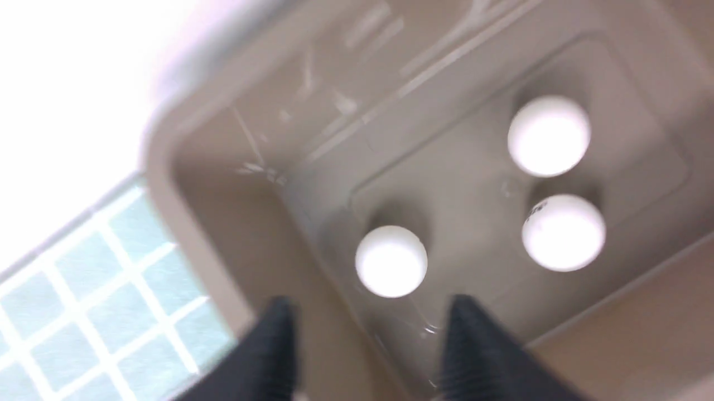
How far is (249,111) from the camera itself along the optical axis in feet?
0.736

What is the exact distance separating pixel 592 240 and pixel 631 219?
4.5cm

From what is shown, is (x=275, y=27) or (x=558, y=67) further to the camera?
(x=558, y=67)

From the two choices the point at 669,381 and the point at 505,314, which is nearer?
the point at 669,381

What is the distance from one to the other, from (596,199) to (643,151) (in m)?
0.036

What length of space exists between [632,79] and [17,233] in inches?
14.48

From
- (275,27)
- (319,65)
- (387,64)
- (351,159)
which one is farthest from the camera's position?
(351,159)

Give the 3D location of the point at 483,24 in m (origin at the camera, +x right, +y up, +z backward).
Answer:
(0.069, 0.101, -0.280)

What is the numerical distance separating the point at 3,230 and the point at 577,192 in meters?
0.330

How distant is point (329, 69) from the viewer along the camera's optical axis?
0.775ft

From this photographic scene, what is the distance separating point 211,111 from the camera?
20.9 centimetres

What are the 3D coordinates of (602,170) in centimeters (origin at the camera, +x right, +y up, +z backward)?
(13.4, 2.0, -27.8)

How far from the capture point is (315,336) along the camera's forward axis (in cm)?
23.2

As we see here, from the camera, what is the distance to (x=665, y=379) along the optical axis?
0.673 ft

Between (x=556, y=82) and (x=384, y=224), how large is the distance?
124mm

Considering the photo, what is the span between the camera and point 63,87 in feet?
0.714

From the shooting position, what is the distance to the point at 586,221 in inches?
9.80

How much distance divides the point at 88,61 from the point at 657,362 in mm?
274

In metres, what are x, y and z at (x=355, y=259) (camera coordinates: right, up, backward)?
(-0.002, -0.031, -0.292)

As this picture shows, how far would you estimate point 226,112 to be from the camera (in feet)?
0.703

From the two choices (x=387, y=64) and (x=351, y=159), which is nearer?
(x=387, y=64)

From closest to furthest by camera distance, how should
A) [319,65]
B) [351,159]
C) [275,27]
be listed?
1. [275,27]
2. [319,65]
3. [351,159]

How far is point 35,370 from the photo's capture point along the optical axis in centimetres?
31.6
